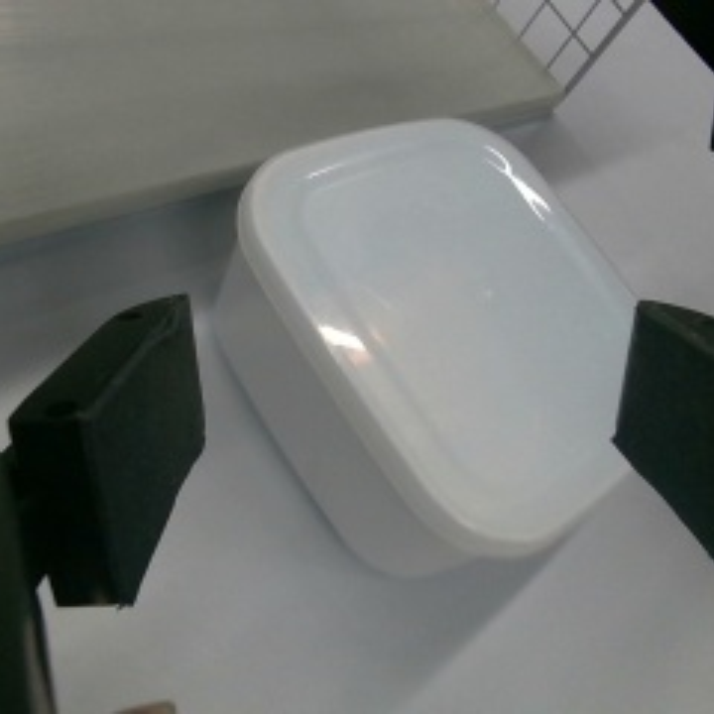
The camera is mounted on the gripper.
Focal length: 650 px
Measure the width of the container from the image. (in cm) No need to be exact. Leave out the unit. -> 12
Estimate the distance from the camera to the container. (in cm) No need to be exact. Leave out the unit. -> 17
